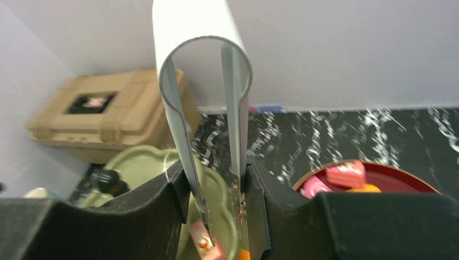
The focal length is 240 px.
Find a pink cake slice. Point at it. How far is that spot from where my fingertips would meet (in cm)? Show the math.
Where the fingertips would meet: at (217, 160), depth ~ 14.9 cm
Pink cake slice: at (345, 174), depth ~ 46.8 cm
Forward = object depth - fingertip depth = 46.8 - 14.9 = 31.9 cm
Right of the fingertips ~ 23.9 cm
Down from the fingertips ~ 6.7 cm
Distance = sqrt(forward**2 + right**2 + down**2) = sqrt(31.9**2 + 23.9**2 + 6.7**2) = 40.4 cm
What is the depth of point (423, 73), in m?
0.499
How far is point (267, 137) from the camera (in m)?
0.638
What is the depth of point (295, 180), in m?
0.535
